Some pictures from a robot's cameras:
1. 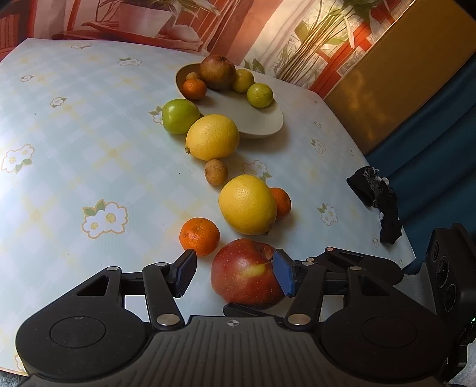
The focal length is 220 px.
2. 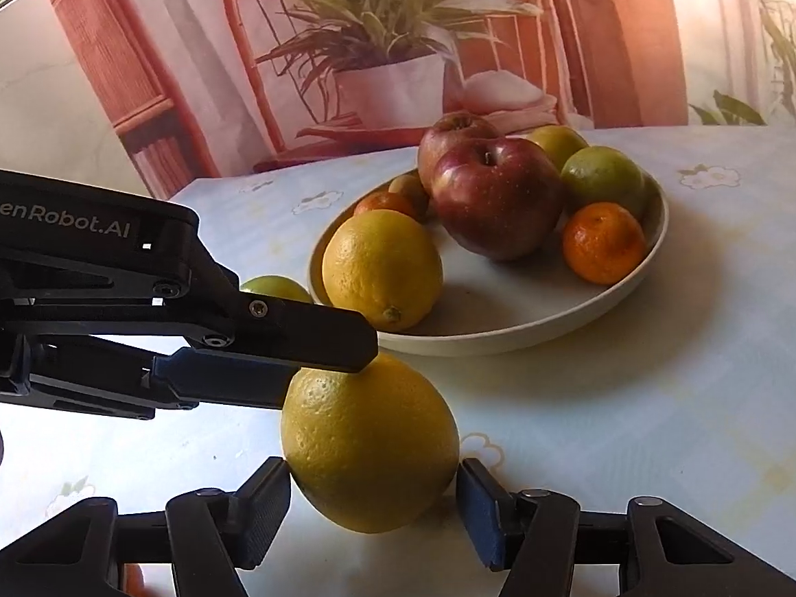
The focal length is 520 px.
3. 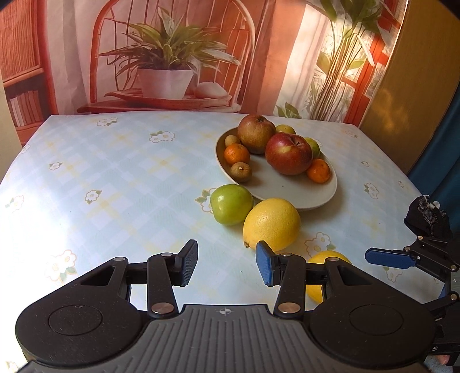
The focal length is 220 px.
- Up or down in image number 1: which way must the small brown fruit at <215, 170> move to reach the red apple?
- Down.
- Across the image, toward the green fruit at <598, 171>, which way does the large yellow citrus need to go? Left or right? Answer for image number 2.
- Right.
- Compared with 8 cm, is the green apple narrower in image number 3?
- Yes.
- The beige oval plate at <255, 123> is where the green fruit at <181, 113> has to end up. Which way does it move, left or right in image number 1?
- Right.
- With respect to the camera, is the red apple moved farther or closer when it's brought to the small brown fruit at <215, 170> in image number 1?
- Farther.
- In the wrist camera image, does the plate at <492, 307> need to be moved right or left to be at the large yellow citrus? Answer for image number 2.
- Left.
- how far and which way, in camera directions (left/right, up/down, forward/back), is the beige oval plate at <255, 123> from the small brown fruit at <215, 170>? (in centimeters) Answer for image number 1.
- 5.6 cm to the right, then 9.7 cm up, then 11.7 cm forward.
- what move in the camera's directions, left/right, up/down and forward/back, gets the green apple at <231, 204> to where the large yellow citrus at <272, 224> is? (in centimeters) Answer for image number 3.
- 3.8 cm to the right, then 1.8 cm down, then 2.2 cm back.
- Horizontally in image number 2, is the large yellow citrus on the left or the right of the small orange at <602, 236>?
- Left.
